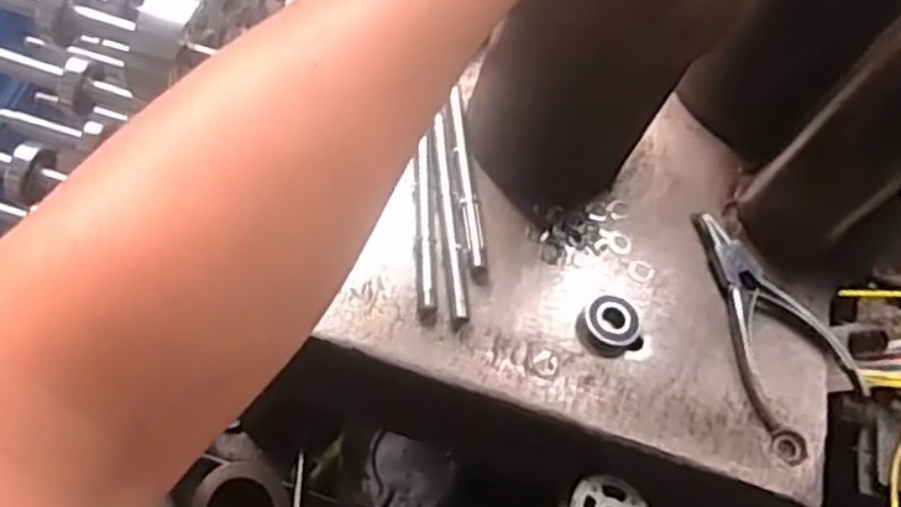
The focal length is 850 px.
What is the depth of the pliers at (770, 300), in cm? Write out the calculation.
Edge pixels: (693, 217), (864, 396)
Physical size parallel to the image plane: about 15.5 cm
Apparent size = sqrt((864 - 693)^2 + (396 - 217)^2) = 248 px
Depth = focal length * physical size / apparent size = 850 * 15.5 / 248 = 53.1 cm
